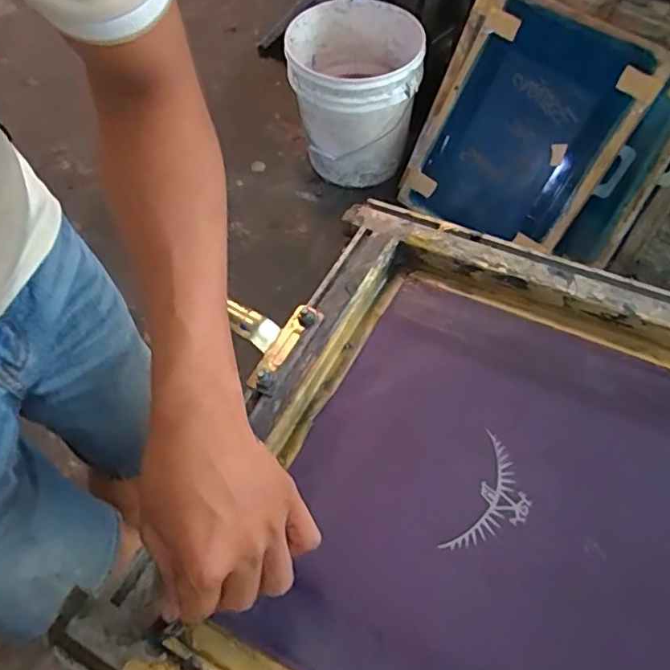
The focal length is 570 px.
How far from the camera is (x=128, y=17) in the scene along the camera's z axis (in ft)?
0.98

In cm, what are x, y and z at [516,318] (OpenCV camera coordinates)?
(16.0, -1.5, 49.6)

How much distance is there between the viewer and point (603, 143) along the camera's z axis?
116.6 centimetres

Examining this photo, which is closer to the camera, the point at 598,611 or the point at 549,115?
the point at 598,611

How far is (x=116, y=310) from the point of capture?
59.9 cm

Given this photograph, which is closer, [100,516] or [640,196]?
[100,516]

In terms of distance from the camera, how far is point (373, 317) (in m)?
0.51

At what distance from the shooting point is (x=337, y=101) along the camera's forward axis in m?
1.26

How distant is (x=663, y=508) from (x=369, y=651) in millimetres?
221

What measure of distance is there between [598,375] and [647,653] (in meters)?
0.19

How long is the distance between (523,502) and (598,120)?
1.03 metres

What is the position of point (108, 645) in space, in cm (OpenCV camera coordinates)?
(-13.6, 18.7, 37.5)

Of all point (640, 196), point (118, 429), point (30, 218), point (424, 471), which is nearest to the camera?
point (424, 471)

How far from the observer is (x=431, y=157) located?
1398mm

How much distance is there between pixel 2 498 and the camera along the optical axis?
530 mm

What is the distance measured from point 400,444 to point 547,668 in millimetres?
169

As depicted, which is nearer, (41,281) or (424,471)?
(424,471)

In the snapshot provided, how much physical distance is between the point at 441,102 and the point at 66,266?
3.609 feet

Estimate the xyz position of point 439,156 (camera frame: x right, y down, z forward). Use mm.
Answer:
(260, -446, 1379)

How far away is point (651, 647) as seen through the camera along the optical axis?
35.8 cm

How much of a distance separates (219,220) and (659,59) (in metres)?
1.09

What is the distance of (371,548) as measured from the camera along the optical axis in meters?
0.41

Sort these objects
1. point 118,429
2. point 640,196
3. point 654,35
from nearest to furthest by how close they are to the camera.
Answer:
point 118,429, point 654,35, point 640,196
